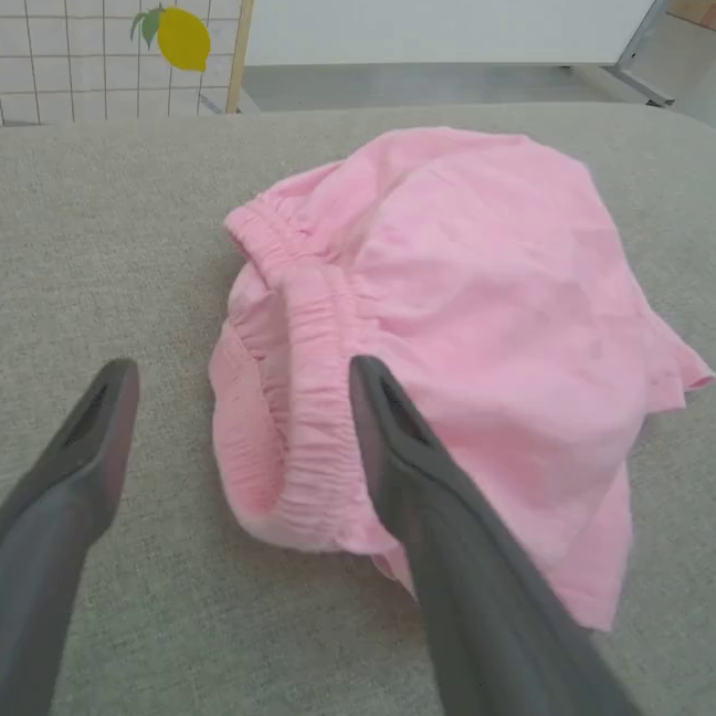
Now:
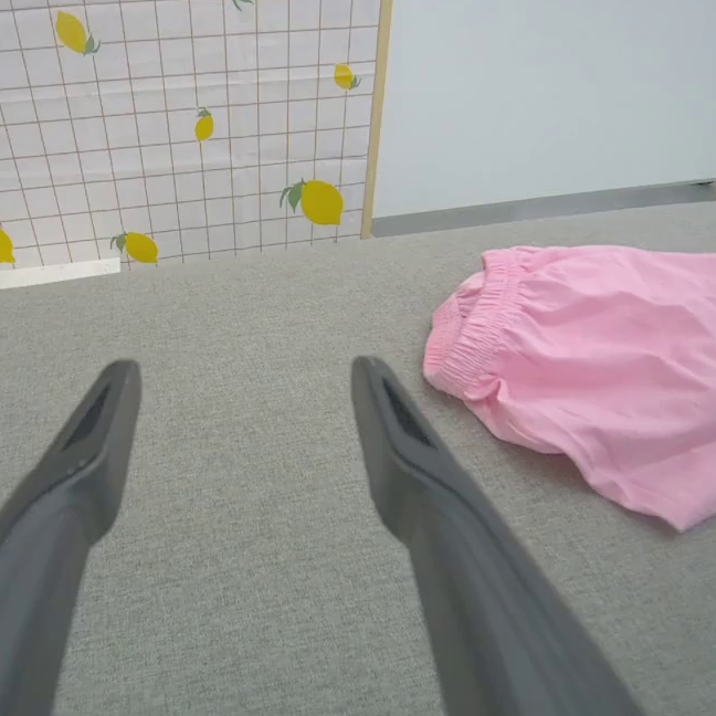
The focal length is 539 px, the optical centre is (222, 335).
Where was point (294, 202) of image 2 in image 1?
[149, 35]
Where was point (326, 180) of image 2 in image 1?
[191, 10]
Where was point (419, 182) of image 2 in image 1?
[297, 27]
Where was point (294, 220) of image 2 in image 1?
[149, 59]
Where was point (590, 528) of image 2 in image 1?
hidden
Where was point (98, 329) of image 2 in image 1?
out of view
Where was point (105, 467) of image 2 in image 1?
on the gripper
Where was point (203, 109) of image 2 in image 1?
out of view
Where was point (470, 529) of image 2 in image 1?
on the gripper
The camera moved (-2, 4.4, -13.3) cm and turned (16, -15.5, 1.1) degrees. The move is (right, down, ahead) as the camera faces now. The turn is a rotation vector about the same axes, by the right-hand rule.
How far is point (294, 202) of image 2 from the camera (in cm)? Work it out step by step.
Same point in image 1: (149, 35)
Lens distortion: small
With the camera's turn undone = (149, 35) rotated by (-16, 15.5, -1.1) degrees = (293, 210)
Disparity in y = 210 − 202 = 8 px, too small to triangulate
Depth ≈ 97.2 cm
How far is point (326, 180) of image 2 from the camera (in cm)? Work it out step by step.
Same point in image 1: (191, 10)
Lens distortion: small
With the camera's turn undone = (191, 10) rotated by (-16, 15.5, -1.1) degrees = (330, 186)
Disparity in y = 186 − 180 = 6 px, too small to triangulate
Depth ≈ 95.9 cm
